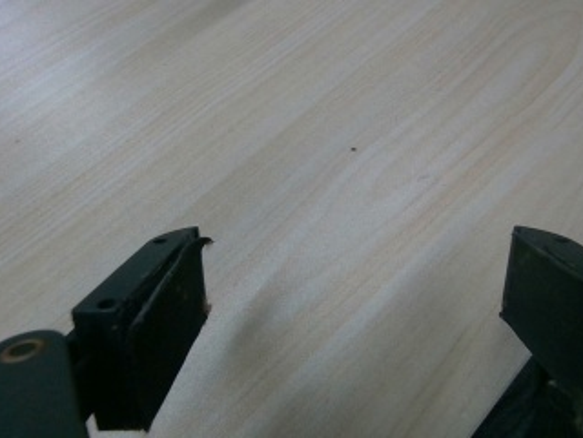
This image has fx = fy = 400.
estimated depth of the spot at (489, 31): 15.7 centimetres
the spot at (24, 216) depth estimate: 15.0 centimetres
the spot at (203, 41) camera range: 17.6 centimetres
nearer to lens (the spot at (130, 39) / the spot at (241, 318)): The spot at (241, 318)
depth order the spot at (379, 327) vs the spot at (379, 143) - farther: The spot at (379, 143)
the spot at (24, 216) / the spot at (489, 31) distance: 19.4 centimetres
